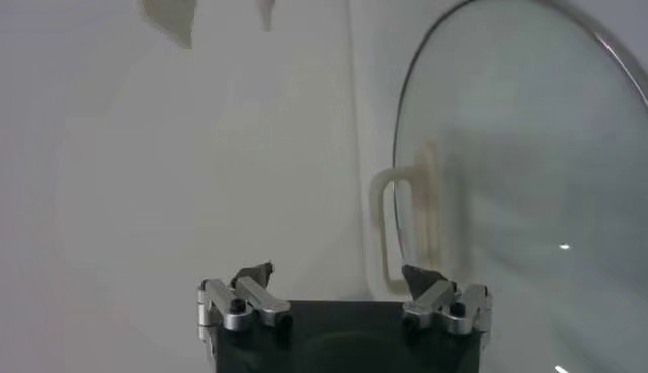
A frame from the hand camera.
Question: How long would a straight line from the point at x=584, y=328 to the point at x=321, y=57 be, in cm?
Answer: 46.4 cm.

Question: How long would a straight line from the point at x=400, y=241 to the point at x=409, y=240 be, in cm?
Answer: 2.0 cm.

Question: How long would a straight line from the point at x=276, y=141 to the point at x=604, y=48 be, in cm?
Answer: 45.4 cm.

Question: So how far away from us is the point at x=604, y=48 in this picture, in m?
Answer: 0.120 m.

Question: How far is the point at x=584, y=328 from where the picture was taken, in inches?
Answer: 5.9 in.

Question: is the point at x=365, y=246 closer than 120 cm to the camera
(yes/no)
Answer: Yes.

